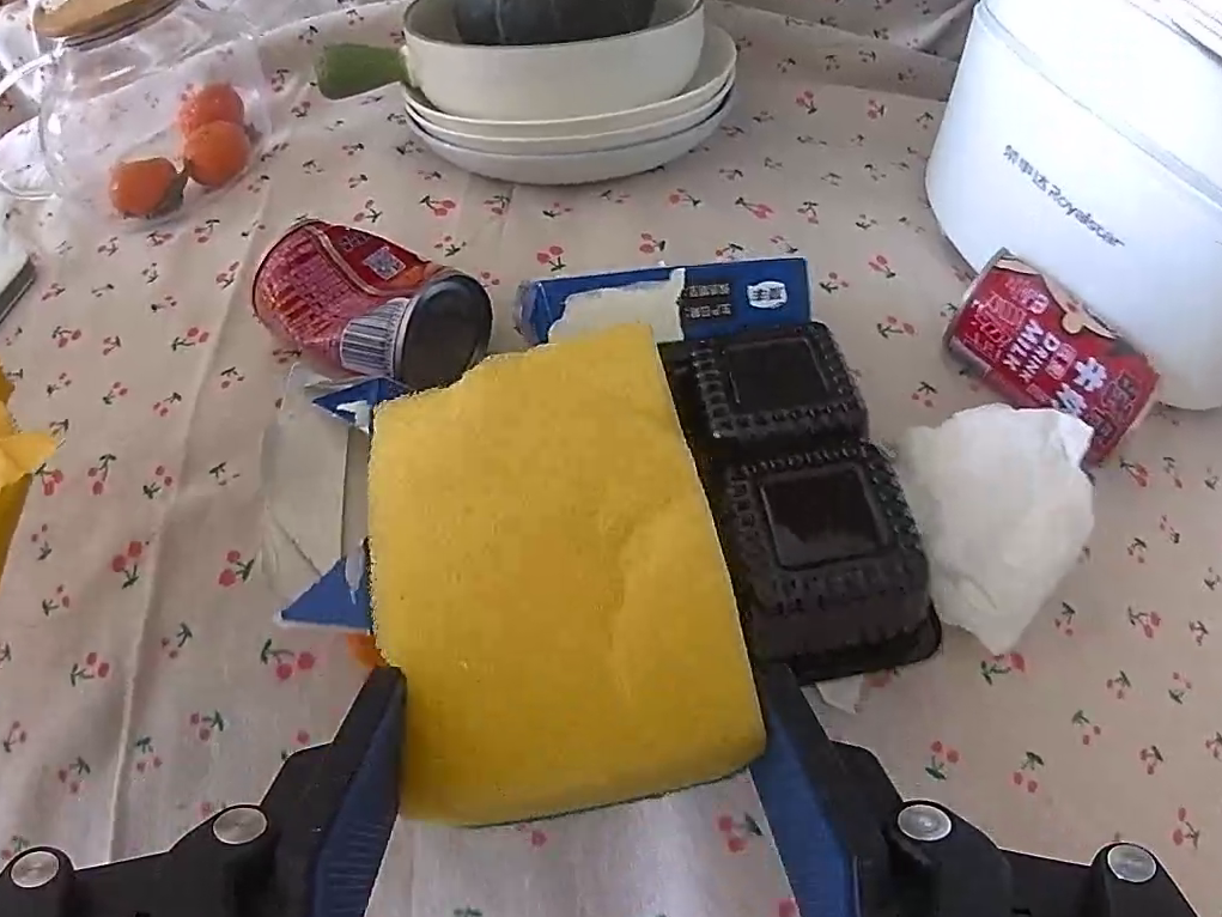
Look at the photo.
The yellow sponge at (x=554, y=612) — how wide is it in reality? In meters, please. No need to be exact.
Around 0.06 m

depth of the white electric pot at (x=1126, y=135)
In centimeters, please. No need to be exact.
Around 20 cm

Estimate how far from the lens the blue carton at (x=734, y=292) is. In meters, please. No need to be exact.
Around 0.22 m

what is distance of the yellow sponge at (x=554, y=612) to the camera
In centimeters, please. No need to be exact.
Around 12 cm

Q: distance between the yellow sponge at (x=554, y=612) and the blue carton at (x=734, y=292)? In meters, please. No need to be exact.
Around 0.14 m

